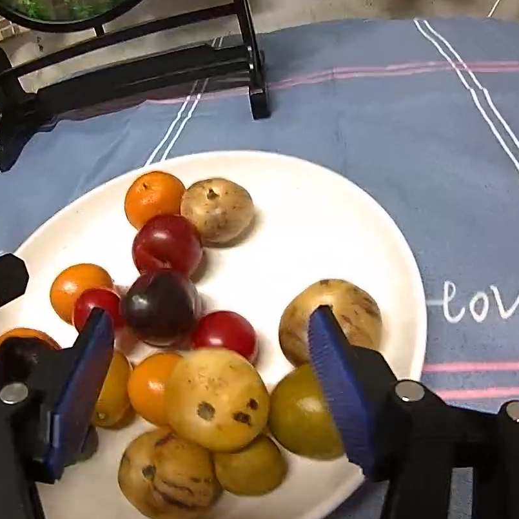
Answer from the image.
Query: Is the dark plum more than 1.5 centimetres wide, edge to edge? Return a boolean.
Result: True
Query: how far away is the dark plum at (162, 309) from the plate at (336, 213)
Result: 11.5 centimetres.
